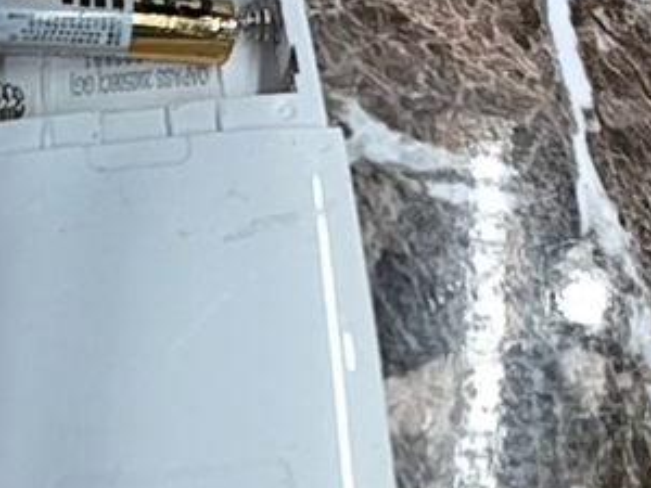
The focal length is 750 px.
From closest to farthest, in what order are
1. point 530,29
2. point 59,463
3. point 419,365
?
point 59,463
point 419,365
point 530,29

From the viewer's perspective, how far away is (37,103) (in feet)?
0.315

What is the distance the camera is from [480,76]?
0.125 meters

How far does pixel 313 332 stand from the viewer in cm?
8.9

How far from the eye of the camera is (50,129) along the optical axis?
0.093 m

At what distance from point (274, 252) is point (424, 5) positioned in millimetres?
61

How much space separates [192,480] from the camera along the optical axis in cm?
8.1

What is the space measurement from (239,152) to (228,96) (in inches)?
0.54

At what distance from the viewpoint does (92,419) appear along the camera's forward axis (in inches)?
3.20

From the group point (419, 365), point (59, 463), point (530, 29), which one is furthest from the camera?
point (530, 29)

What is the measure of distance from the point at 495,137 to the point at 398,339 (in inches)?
1.52

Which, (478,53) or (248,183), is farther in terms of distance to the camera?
(478,53)

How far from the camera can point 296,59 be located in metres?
0.102

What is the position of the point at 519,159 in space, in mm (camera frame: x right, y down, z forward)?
(32, -14, 122)

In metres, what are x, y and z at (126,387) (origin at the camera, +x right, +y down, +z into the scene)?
(-0.023, 0.017, 0.083)

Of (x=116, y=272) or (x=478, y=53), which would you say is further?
(x=478, y=53)

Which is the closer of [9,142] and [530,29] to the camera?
[9,142]

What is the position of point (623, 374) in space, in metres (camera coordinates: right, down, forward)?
(0.049, 0.020, 0.115)

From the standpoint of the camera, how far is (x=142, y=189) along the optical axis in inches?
3.58

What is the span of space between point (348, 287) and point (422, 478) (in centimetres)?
3.3

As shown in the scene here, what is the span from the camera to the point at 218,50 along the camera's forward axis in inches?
4.08
